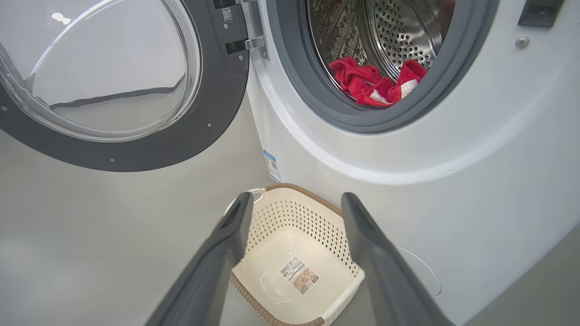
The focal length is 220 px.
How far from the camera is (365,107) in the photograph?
369 mm

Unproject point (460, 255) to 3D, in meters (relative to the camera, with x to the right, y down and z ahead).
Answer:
(0.217, 0.119, 0.270)

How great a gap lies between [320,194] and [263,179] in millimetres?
292

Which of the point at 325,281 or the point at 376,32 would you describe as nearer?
the point at 325,281

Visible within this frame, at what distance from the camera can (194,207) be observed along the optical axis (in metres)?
0.658

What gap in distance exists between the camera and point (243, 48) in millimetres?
414

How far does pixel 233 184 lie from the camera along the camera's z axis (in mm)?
726

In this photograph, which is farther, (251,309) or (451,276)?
(251,309)

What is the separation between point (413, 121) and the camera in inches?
10.37

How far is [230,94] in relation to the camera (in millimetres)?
444

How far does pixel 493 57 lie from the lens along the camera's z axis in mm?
175

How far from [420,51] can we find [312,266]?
0.544 metres

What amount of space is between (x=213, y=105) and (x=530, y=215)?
0.474 metres

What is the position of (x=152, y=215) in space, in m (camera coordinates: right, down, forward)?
(-0.408, 0.161, 0.651)

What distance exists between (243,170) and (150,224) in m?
0.317

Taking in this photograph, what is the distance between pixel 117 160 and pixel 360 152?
43.5 centimetres

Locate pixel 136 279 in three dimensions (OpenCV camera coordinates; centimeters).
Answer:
(-35.1, 27.2, 49.3)

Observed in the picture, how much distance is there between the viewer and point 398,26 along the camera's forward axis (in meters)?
0.506

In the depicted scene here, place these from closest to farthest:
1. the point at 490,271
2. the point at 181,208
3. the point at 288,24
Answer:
the point at 490,271 → the point at 288,24 → the point at 181,208

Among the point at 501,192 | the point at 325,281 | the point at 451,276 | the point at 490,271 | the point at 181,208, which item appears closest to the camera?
the point at 501,192

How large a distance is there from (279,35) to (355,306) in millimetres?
505

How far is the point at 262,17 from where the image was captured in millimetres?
388

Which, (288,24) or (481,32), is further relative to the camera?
(288,24)
